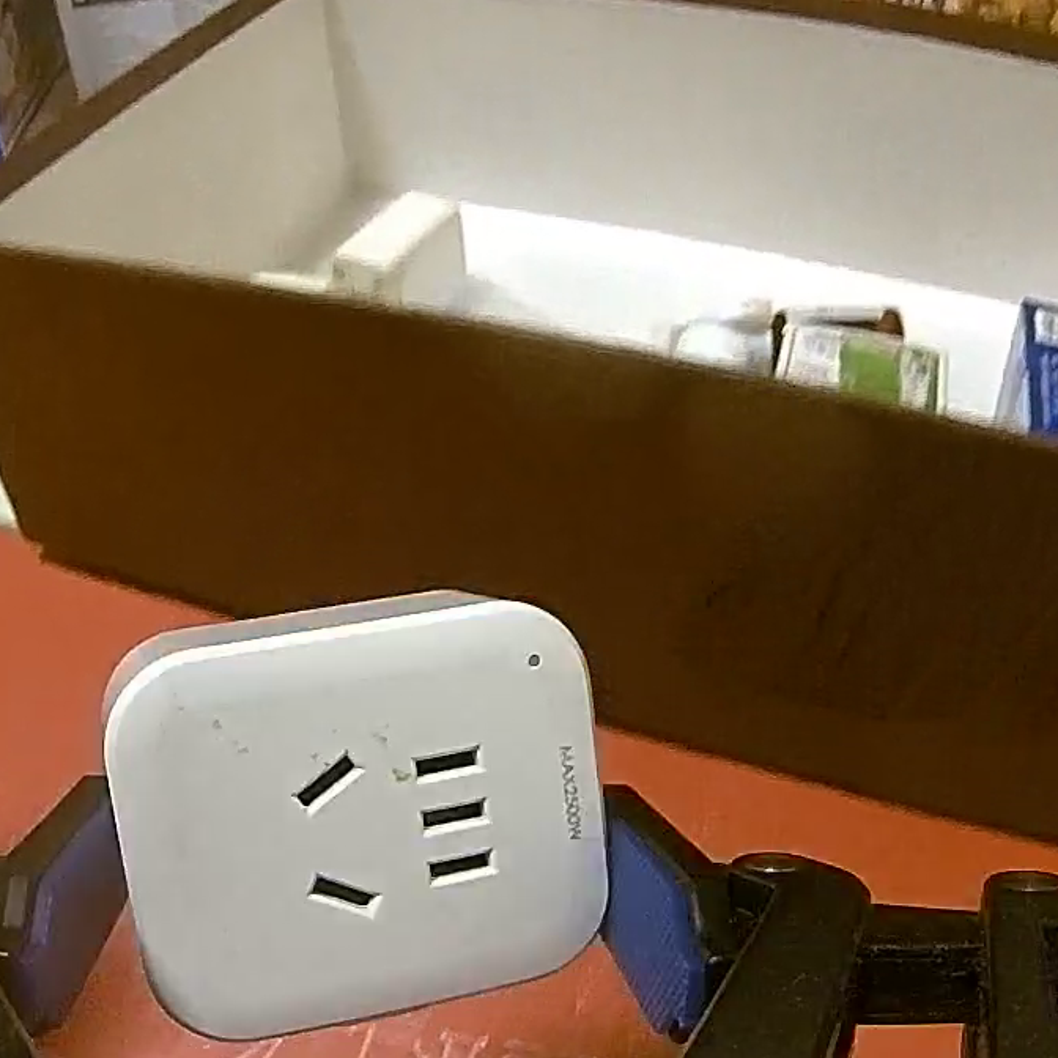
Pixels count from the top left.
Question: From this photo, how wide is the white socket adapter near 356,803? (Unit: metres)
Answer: It measures about 0.049 m.

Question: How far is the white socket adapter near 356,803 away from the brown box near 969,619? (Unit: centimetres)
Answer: I get 16.4 cm.

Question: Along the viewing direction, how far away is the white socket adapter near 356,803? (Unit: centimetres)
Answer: Approximately 11.4 cm.

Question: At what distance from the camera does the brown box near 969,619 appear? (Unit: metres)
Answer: I'd say 0.218 m.

